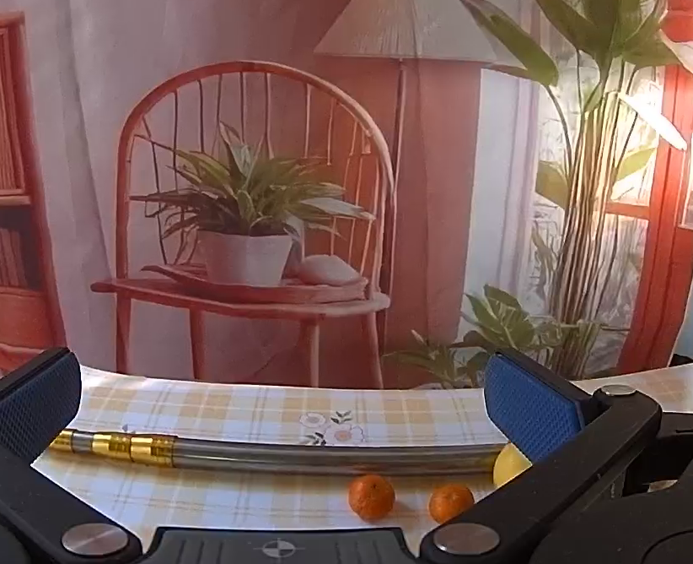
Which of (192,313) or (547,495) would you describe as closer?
(547,495)

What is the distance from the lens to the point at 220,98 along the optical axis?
2.680 ft

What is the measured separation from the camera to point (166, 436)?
54.5 centimetres

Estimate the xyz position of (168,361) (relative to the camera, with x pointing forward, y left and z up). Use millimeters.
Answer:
(1010, 291, -136)

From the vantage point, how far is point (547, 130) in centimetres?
82.3

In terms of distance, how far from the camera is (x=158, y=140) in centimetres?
84.6

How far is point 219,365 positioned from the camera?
1.006 m

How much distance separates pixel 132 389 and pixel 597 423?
0.635 meters

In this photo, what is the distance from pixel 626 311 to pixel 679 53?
39.5 cm

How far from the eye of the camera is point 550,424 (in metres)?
0.114

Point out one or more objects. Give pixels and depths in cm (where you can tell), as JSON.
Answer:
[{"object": "printed backdrop", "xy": [276, 13], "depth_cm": 76.4}, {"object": "yellow checked tablecloth", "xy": [259, 419], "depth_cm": 62.5}, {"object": "yellow lemon", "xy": [512, 465]}]

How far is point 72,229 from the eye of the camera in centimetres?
90.6

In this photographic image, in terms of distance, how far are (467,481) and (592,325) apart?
1.634ft

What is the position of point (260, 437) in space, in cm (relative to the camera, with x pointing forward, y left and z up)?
(59.7, 8.0, -15.2)

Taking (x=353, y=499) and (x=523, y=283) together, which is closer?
(x=353, y=499)

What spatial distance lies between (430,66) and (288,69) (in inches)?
7.41

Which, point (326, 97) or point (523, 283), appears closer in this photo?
point (326, 97)

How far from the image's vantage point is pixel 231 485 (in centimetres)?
53.2
